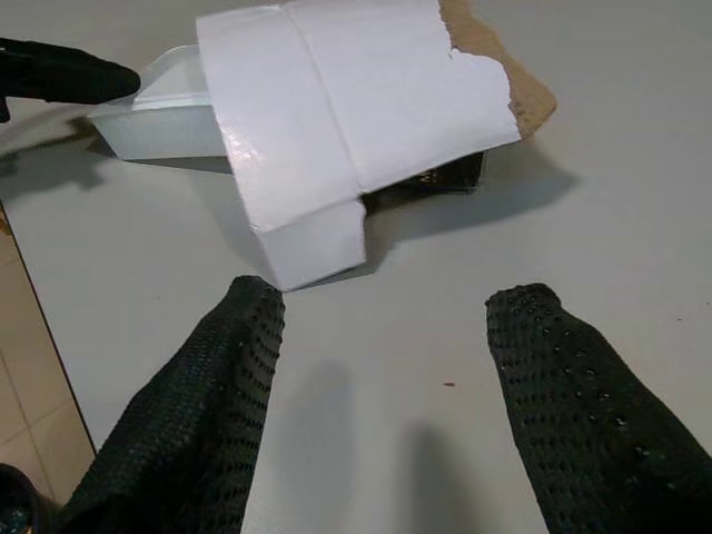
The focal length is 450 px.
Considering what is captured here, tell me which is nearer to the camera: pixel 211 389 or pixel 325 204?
pixel 211 389

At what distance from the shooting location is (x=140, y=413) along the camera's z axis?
0.197ft

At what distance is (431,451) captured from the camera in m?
0.160

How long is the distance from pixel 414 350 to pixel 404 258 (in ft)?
0.165

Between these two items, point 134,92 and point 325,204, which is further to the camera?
point 134,92

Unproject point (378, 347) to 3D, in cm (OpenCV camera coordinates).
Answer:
(1.0, 3.6, 18.7)

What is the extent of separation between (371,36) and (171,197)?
0.142 meters

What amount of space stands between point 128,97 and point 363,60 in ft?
0.492

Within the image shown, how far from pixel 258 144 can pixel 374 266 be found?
7.8 cm

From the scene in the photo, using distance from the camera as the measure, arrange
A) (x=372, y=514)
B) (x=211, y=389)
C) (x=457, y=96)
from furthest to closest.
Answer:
(x=457, y=96) → (x=372, y=514) → (x=211, y=389)

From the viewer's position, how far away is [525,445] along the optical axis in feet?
0.266

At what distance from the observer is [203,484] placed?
58 mm

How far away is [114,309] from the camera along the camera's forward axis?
0.210 metres

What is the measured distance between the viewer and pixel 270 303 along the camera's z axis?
91 millimetres

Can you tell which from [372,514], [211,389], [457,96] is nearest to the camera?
[211,389]

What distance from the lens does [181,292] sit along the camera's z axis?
21.2cm

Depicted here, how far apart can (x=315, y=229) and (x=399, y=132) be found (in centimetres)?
5.8

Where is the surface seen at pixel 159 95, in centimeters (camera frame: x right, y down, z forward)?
(-11.4, -9.6, 26.1)

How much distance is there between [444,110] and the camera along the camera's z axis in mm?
205

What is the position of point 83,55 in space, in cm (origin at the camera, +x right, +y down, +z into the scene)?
(-15.8, -12.0, 26.1)

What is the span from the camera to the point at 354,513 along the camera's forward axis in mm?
151

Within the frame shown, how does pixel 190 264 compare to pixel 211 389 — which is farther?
pixel 190 264
